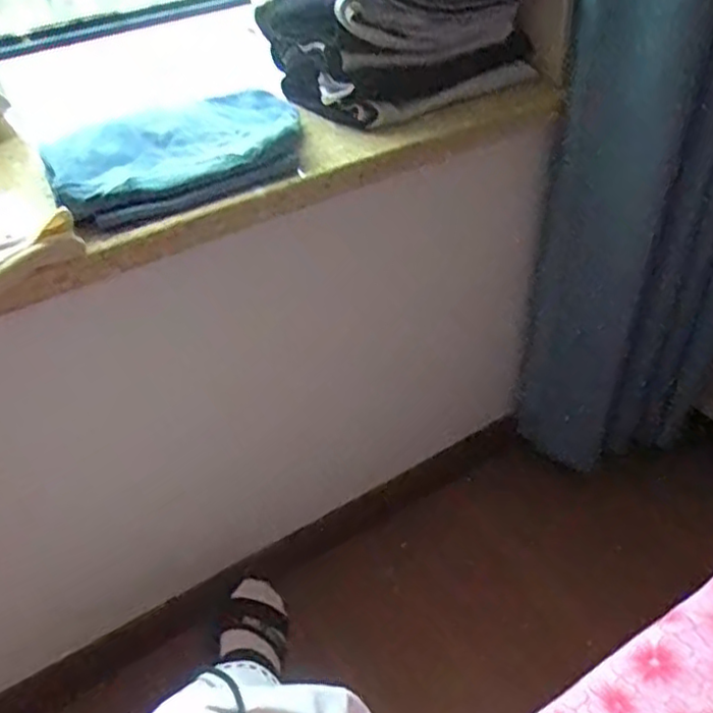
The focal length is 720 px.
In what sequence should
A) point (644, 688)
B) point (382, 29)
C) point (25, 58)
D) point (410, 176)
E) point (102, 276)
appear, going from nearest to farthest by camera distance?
point (644, 688), point (102, 276), point (382, 29), point (410, 176), point (25, 58)

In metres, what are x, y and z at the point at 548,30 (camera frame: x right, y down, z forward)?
(0.246, -0.418, 0.920)

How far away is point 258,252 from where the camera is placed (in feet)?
2.776

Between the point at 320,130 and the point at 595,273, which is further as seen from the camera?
the point at 595,273

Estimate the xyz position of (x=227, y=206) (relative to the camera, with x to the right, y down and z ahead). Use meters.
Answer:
(-0.136, -0.158, 0.757)

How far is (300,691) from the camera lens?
54.1 centimetres

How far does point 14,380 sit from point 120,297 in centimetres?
15.1

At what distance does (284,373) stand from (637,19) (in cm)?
63.4

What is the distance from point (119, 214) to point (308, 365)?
405mm

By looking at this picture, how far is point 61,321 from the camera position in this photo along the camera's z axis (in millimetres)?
737

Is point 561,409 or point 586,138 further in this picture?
point 561,409

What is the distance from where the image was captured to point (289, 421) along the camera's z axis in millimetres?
1110

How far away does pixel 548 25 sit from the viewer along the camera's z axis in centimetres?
91.7

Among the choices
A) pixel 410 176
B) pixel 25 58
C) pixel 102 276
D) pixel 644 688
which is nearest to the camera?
pixel 644 688

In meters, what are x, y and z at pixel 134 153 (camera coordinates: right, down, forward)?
(-0.248, -0.227, 0.804)

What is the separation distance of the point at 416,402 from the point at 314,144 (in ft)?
1.697

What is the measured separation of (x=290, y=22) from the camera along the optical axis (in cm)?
86.3

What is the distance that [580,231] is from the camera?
41.98 inches

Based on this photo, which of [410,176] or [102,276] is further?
[410,176]

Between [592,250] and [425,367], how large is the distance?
0.313 m

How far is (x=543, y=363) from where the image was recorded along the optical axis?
3.973 ft

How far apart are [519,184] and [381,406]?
414 millimetres

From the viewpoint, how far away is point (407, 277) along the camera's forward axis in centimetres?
103.3
